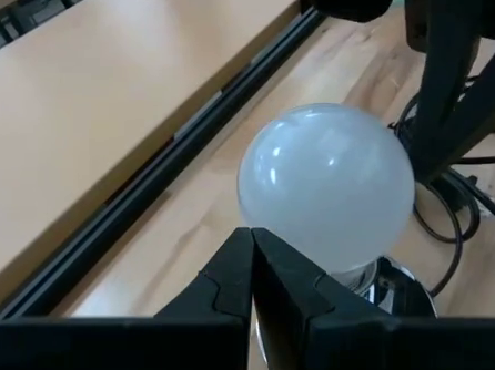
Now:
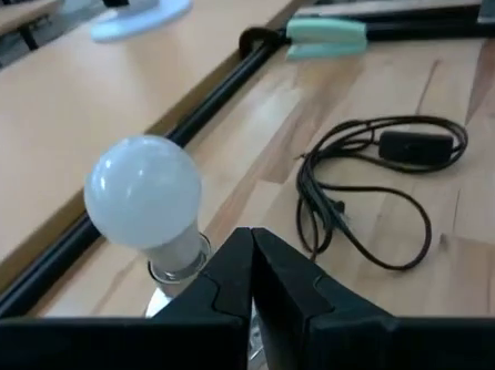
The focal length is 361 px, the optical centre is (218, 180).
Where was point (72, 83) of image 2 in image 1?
[116, 37]
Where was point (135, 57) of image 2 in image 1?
[181, 9]
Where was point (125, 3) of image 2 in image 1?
out of view
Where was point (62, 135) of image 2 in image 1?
[110, 91]
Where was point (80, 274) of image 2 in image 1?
[141, 236]
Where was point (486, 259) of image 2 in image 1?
out of view
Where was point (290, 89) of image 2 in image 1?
[363, 41]
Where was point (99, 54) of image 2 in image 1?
[141, 8]
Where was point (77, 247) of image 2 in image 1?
[136, 207]
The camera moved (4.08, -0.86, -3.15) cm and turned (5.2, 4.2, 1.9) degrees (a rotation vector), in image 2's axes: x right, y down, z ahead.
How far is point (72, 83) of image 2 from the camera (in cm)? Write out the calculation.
In image 1: (116, 37)
Lens distortion: small
Corrected for the turn = (116, 37) rotated by (-5.2, -4.2, -1.9) degrees = (86, 75)
Disparity in x = 86 - 72 = 14 px
Pixels from centre = 86 - 218 = -132 px
Depth = (focal length * move right - pixels from centre * move ahead) / disparity = (361 * 4.08 - (-132) * (-3.15)) / 14 = (1472.88 - 415.8) / 14 = 1057.08 / 14 = 75.5 cm
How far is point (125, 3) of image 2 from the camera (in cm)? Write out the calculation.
In image 1: out of view, so can't triangulate
Estimated depth ~ 91.6 cm
